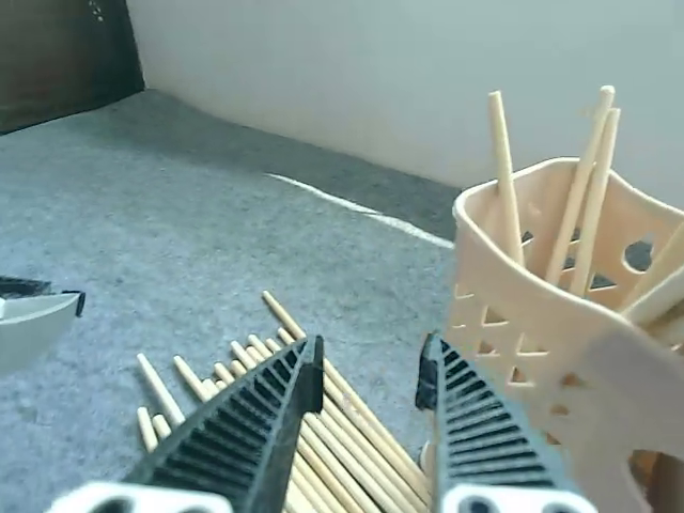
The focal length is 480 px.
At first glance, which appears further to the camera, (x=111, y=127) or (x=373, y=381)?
(x=111, y=127)

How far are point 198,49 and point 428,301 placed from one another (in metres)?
0.47

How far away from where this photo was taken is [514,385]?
16.5 cm

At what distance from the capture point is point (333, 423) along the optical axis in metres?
0.27

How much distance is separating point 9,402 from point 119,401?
0.06 meters

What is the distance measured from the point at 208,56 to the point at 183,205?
261 mm

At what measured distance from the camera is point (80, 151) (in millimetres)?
545

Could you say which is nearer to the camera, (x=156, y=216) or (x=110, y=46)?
(x=156, y=216)

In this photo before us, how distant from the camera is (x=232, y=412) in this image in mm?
95

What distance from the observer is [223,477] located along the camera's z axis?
8.0 cm

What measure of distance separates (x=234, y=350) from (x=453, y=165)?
0.30 metres

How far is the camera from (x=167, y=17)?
62.2cm

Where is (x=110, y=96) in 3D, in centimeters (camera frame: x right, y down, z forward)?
(-34.1, -22.5, 67.7)

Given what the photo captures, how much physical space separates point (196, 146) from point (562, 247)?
0.47m

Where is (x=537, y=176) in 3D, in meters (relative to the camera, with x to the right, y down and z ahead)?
(0.070, -0.031, 0.185)

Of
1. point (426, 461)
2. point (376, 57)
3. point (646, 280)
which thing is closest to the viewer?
point (646, 280)

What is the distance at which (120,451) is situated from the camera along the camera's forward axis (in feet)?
0.83

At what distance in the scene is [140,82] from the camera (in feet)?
2.31

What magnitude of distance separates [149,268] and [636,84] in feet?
1.33

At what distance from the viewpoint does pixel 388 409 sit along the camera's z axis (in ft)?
0.91

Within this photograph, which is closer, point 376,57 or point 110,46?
point 376,57

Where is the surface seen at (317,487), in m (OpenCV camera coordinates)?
(-0.018, 0.113, 0.237)

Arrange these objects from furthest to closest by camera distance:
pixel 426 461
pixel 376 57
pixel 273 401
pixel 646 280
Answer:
pixel 376 57, pixel 426 461, pixel 646 280, pixel 273 401
